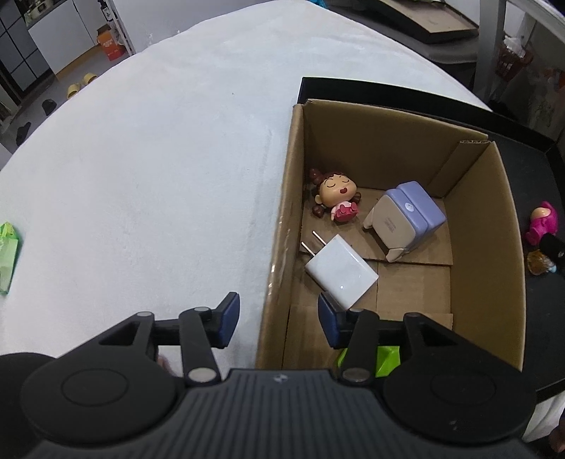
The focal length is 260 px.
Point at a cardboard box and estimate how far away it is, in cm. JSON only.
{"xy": [463, 278], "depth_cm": 17.0}
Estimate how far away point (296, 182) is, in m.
0.148
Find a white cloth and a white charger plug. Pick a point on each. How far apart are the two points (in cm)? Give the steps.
White cloth: at (142, 196), depth: about 24.9 cm
White charger plug: at (338, 268), depth: about 18.0 cm
Offset in the image plane: about 19.7 cm
Depth offset = 24.9 - 18.0 = 6.9 cm
Distance = sqrt(offset in the image plane^2 + depth offset^2) = sqrt(19.7^2 + 6.9^2) = 20.9 cm
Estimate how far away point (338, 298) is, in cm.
17.7
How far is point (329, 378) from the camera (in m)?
0.058
